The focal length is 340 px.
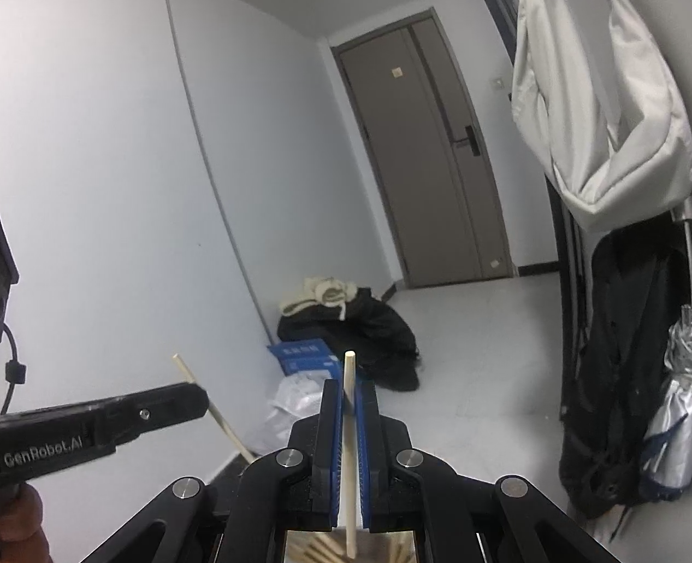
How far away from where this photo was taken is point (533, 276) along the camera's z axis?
2053 mm

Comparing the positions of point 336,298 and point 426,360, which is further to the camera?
point 426,360

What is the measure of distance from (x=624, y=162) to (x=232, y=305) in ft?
4.14

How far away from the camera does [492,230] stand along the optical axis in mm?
2154

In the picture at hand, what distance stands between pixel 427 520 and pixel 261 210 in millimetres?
1517

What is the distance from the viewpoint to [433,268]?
8.145 ft

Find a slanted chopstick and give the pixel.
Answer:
(218, 415)

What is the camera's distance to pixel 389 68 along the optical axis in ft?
6.68

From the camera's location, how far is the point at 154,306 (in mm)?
966

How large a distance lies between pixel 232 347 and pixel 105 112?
100.2cm

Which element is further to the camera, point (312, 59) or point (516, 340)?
point (312, 59)

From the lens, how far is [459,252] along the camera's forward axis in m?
2.34

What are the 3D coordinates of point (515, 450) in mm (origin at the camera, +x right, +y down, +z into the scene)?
(520, 508, 839)

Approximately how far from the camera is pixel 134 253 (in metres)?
0.92

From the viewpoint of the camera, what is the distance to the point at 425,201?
2318 millimetres

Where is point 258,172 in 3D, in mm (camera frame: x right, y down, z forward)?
(-407, -512, 1483)

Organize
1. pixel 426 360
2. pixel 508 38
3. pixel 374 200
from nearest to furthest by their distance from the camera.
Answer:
1. pixel 508 38
2. pixel 426 360
3. pixel 374 200

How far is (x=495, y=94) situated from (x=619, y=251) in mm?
2018
